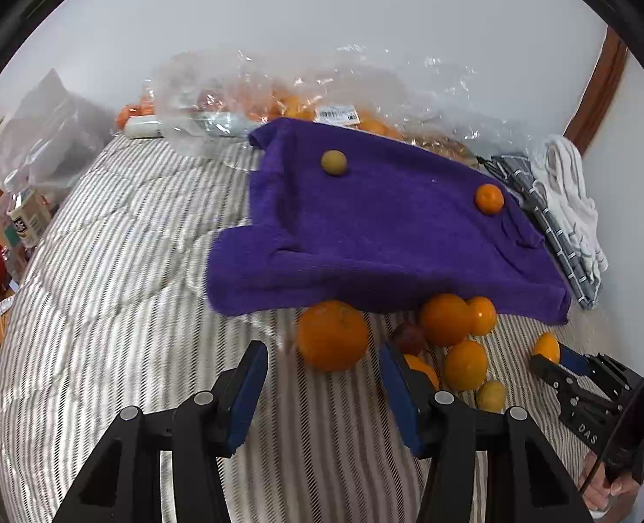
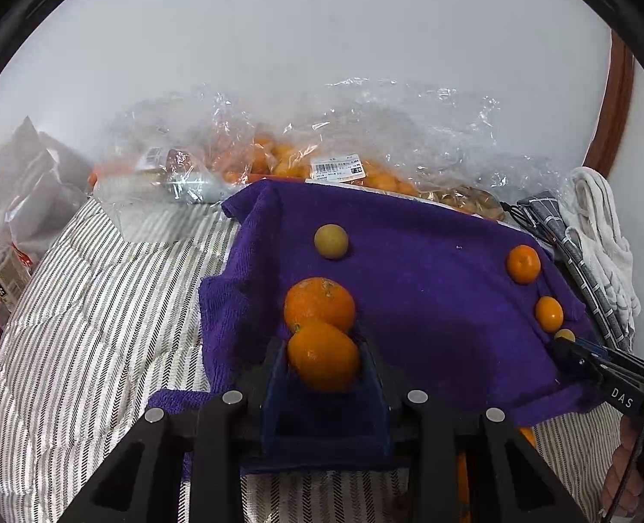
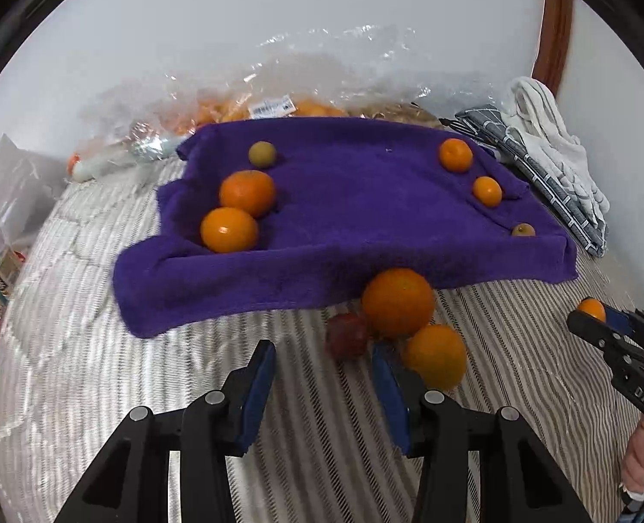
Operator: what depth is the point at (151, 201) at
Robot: Approx. 21.0 centimetres
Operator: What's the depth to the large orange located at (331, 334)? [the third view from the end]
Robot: Approx. 13.2 centimetres
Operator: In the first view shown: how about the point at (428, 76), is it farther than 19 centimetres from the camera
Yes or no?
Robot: Yes
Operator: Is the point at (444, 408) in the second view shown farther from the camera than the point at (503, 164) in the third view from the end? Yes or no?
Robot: No
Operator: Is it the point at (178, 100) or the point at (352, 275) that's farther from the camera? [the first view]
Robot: The point at (178, 100)
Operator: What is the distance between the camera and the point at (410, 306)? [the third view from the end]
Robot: Approx. 18.0 centimetres
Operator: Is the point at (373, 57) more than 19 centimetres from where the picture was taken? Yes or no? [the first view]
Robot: Yes
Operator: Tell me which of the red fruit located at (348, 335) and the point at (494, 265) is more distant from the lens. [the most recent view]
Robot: The point at (494, 265)
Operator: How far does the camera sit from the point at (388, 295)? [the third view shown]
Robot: Approx. 12.8 centimetres
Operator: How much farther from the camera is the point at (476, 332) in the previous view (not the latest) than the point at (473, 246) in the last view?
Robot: 3.1 centimetres
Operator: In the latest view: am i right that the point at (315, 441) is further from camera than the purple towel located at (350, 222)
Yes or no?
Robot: No
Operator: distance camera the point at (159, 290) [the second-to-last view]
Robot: Approx. 16.5 centimetres
